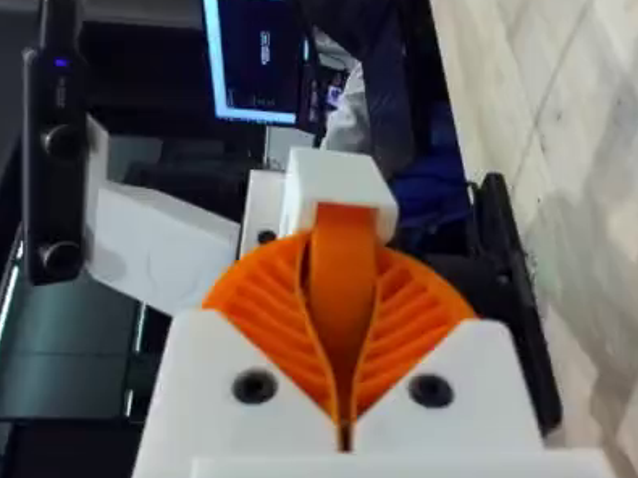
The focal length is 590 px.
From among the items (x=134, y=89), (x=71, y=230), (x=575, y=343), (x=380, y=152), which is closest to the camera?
(x=71, y=230)

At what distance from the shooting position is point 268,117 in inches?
87.23

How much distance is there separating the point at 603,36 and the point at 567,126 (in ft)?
0.186

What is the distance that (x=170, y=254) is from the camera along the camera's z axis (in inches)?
11.69

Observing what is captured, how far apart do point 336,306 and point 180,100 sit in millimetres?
3711

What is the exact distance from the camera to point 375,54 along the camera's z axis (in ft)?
3.327

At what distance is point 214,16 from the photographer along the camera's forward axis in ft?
6.272

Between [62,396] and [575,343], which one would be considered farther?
[62,396]

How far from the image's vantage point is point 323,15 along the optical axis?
3.390 ft

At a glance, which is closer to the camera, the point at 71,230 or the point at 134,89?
the point at 71,230

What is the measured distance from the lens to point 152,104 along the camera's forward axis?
3640 mm

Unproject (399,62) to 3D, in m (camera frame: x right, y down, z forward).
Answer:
(0.122, -0.268, 0.891)

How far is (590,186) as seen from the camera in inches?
13.07

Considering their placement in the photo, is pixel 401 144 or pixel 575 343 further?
pixel 401 144

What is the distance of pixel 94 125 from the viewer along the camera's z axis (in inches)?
11.67

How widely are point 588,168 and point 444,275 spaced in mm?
113

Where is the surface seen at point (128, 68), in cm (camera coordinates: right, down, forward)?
(-115.5, -103.5, 358.3)

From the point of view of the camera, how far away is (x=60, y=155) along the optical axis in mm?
290

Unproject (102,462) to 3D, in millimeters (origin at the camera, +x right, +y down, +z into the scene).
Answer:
(-640, 663, 1762)

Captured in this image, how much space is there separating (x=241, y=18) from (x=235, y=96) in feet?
1.066

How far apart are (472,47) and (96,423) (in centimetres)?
170.1

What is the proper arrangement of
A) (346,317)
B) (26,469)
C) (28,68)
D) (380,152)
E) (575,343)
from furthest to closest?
(26,469) > (380,152) > (575,343) > (28,68) > (346,317)

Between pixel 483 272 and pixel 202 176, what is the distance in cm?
19.9
